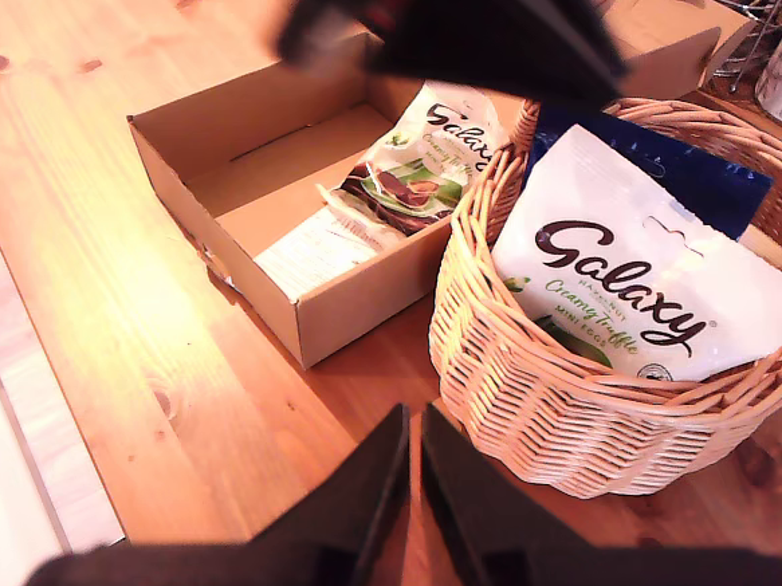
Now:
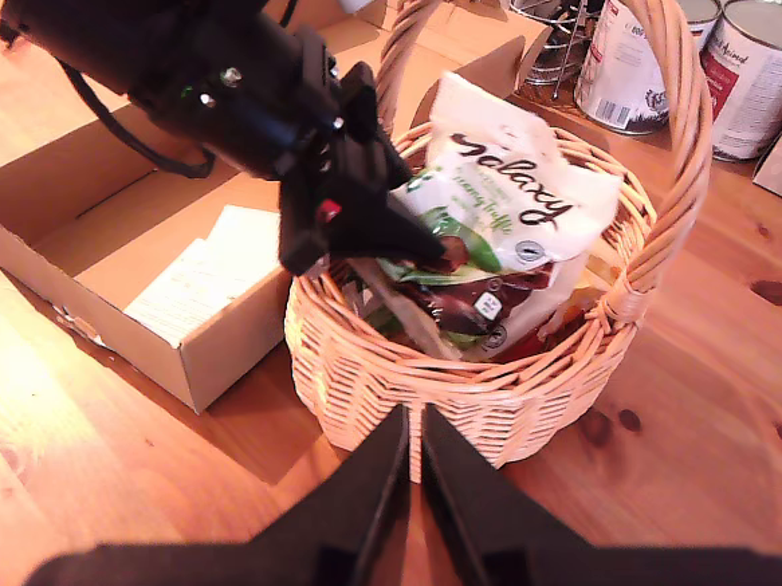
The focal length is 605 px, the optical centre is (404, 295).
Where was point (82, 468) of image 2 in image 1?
[228, 422]
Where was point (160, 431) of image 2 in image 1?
[301, 396]
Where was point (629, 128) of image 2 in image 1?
out of view
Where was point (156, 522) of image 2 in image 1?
[293, 486]
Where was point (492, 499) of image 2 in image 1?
on the gripper
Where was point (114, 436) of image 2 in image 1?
[259, 395]
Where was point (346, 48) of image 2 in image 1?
hidden
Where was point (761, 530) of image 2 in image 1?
out of view
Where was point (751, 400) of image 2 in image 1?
out of view
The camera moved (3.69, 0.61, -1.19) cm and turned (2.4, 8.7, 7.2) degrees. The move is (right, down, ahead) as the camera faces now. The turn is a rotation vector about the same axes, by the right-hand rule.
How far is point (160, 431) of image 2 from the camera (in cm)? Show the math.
Match in image 1: (301, 396)
Lens distortion: small
Without the rotation = (301, 396) rotated by (-2.4, -8.7, -7.2) degrees = (218, 445)
Disparity in x = 218 − 160 = 58 px
Pixels from centre = 218 − 404 = -186 px
Depth = (focal length × move right − pixels from centre × move ahead) ÷ disparity = (605 × 3.69 − (-186) × (-1.19)) ÷ 58 = (2232.45 − 221.34) ÷ 58 = 2011.11 ÷ 58 = 34.7 cm
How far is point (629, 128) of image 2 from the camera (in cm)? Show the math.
Match in image 1: out of view, so can't triangulate
Depth by eye ≈ 59.7 cm
